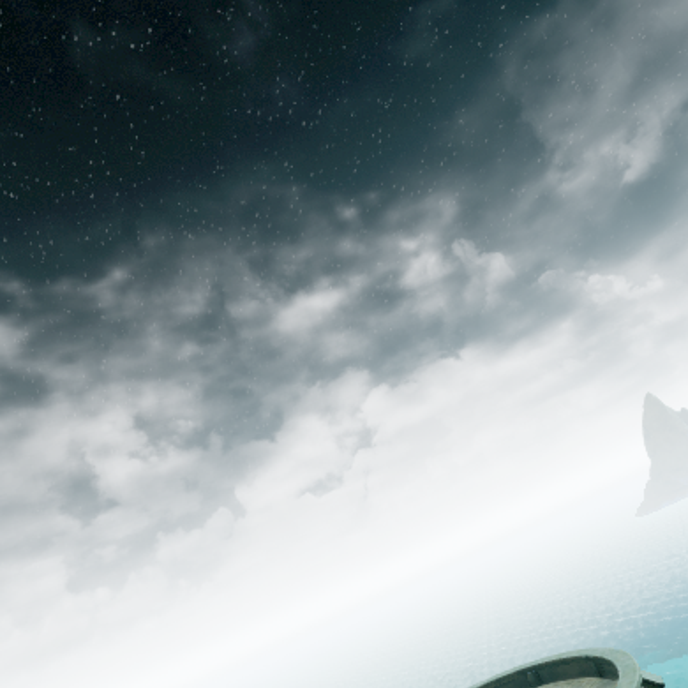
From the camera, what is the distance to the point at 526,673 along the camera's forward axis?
77.8ft

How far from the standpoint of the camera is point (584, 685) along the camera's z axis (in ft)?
67.8

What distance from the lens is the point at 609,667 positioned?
2001 centimetres

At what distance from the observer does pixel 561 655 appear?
22.8 meters
